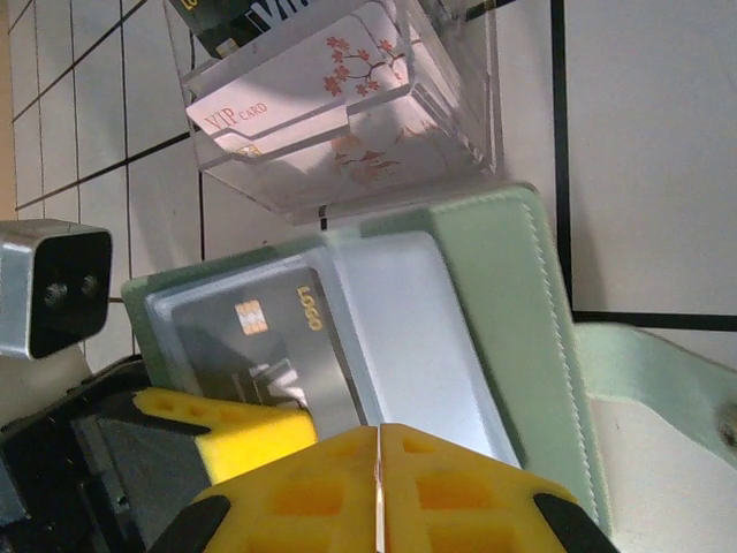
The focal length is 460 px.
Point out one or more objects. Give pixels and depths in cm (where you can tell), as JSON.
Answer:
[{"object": "box", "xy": [461, 127], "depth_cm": 14.1}, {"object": "white-pink floral VIP card", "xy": [311, 92], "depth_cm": 14.0}, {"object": "holder", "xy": [507, 300]}, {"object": "dark card", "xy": [265, 346], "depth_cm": 15.6}]

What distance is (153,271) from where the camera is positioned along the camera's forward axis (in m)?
0.303

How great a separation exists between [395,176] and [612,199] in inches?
2.71

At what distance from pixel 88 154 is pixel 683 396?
42.6 centimetres

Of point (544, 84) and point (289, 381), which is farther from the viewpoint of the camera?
point (289, 381)

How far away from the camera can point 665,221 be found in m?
0.117

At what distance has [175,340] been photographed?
161 mm

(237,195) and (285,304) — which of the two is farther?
(237,195)

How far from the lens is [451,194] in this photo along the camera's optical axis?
0.515 ft

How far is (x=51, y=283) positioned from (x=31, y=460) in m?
0.054

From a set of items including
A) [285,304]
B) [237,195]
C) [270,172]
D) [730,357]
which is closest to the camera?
[730,357]

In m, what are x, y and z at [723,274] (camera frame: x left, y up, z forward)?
(-0.087, 0.002, 0.110)

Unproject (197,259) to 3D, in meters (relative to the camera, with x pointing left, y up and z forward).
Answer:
(0.100, 0.013, 0.266)

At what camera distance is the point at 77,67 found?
0.381m

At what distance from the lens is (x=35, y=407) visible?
0.529 ft

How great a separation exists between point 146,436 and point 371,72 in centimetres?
12.9

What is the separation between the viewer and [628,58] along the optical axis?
121 millimetres

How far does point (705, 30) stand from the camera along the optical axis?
111mm
